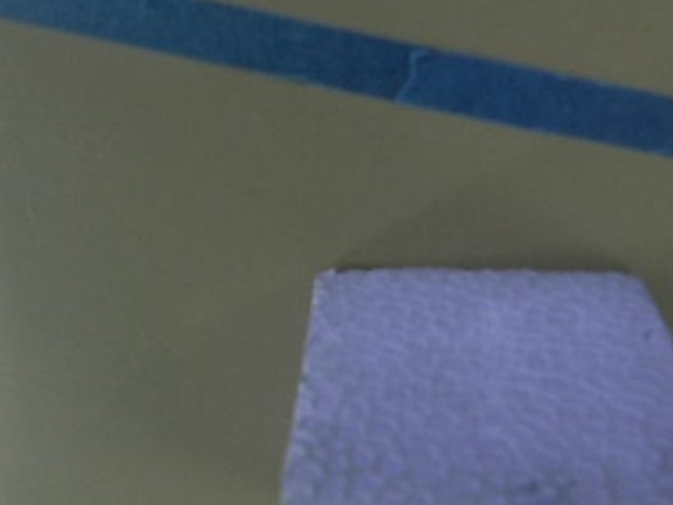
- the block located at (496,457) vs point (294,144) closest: block located at (496,457)
